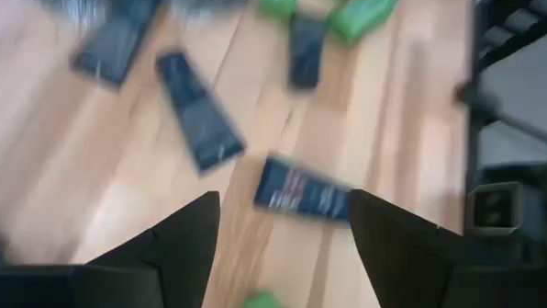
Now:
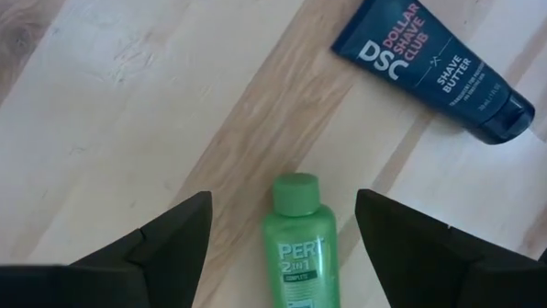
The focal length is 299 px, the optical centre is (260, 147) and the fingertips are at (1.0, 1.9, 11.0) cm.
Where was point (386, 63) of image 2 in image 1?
[289, 200]
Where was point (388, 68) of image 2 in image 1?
[291, 202]
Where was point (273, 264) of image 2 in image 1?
out of view
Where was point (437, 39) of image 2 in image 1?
[311, 179]
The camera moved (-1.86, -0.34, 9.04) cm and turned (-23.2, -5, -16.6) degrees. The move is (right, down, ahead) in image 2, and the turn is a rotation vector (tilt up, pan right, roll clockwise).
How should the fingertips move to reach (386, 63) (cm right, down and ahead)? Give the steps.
In image 1: (289, 200)
Lens distortion: small
Without the rotation = (289, 200) rotated by (23.2, 5, 16.6) degrees = (317, 89)
Disparity in x = 317 - 386 = -69 px
Pixels from centre = 317 - 260 = 57 px
Depth = (focal length · move right - pixels from centre · move ahead) / disparity = (299 · (-1.86) - 57 · 9.04) / (-69) = (-556.14 - 515.28) / (-69) = -1071.42 / (-69) = 15.5 cm
Right of the camera = (x - centre x) · depth / focal length = (386 - 260) · 15.5 / 299 = 6.5 cm
Down from the camera = (y - centre y) · depth / focal length = (63 - 147) · 15.5 / 299 = -4.4 cm
From the fingertips = (right, down, depth) - fingertips = (6.5, -4.4, 15.5) - (1.0, 1.9, 11.0) = (5.5, -6.3, 4.5) cm
Would the fingertips close on that exact spot? no
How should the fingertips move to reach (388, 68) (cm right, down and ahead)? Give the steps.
In image 1: (291, 202)
Lens distortion: small
Without the rotation = (291, 202) rotated by (23.2, 5, 16.6) degrees = (318, 91)
Disparity in x = 318 - 388 = -70 px
Pixels from centre = 318 - 260 = 58 px
Depth = (focal length · move right - pixels from centre · move ahead) / disparity = (299 · (-1.86) - 58 · 9.04) / (-70) = (-556.14 - 524.32) / (-70) = -1080.46 / (-70) = 15.4 cm
Right of the camera = (x - centre x) · depth / focal length = (388 - 260) · 15.4 / 299 = 6.6 cm
Down from the camera = (y - centre y) · depth / focal length = (68 - 147) · 15.4 / 299 = -4.1 cm
From the fingertips = (right, down, depth) - fingertips = (6.6, -4.1, 15.4) - (1.0, 1.9, 11.0) = (5.6, -6.0, 4.4) cm
Would the fingertips close on that exact spot? no
